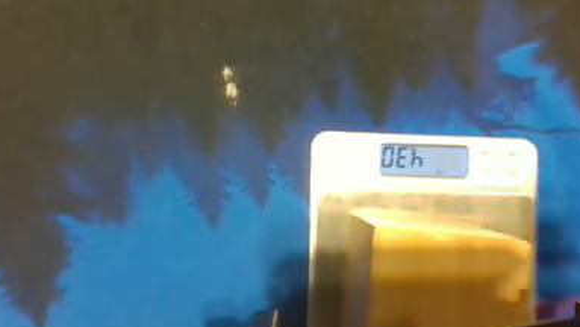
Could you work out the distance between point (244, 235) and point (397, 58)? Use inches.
approx 4.4 in

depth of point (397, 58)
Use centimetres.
Somewhere near 32.7 cm.

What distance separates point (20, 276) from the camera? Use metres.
About 0.314 m from the camera.

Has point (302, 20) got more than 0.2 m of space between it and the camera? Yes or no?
Yes

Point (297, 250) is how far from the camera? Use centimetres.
I'd say 32.2 cm.

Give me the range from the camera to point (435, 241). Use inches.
About 10.0 in from the camera.

